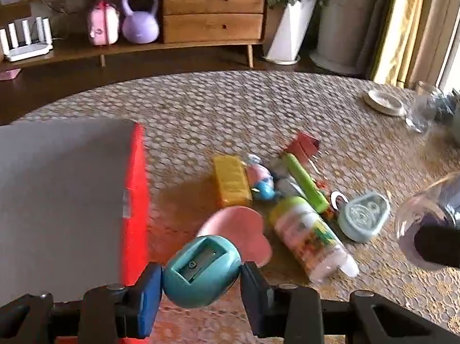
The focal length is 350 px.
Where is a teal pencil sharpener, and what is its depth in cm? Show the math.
Pixel: (201, 273)
Edges: (172, 301), (231, 242)
Span in pixels = √((231 − 172)² + (301 − 242)²) = 83 px
Physical span ≈ 3.6 cm
Distance from the camera = focal length × physical span ÷ span in pixels = 350 × 3.6 ÷ 83 = 15.2 cm
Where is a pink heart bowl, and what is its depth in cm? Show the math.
Pixel: (246, 231)
Edges: (211, 216), (271, 246)
Span in pixels = √((271 − 211)² + (246 − 216)²) = 67 px
Physical span ≈ 6.6 cm
Distance from the camera = focal length × physical span ÷ span in pixels = 350 × 6.6 ÷ 67 = 34.5 cm
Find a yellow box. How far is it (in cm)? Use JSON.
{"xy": [230, 180], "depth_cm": 37.6}
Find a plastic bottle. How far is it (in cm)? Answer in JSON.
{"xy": [311, 245], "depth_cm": 30.4}
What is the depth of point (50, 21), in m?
1.638
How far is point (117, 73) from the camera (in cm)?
170.1
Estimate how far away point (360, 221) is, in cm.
35.5
